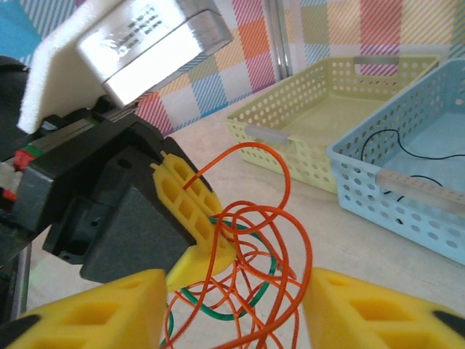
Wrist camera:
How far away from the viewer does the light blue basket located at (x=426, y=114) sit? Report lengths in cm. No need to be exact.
41
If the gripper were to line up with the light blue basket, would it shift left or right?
right
